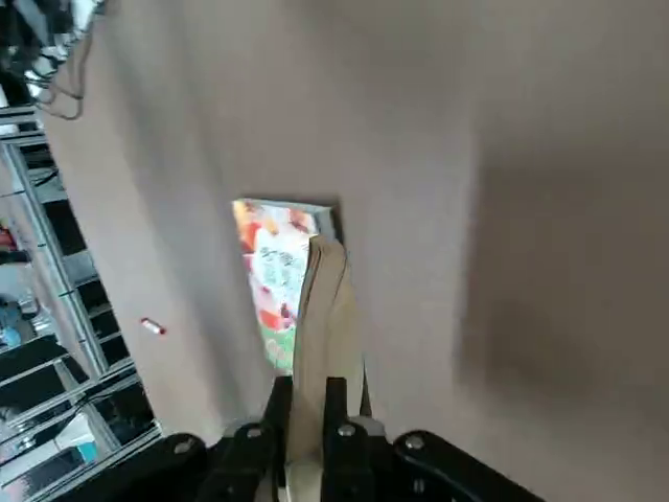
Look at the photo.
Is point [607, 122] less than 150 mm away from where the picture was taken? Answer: No.
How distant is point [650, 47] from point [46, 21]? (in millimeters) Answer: ~1003 mm.
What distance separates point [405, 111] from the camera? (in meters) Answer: ~0.302 m.
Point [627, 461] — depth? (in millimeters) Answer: ~271 mm.
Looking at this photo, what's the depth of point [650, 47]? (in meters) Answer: ~0.195 m.
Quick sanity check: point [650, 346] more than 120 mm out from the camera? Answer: Yes.
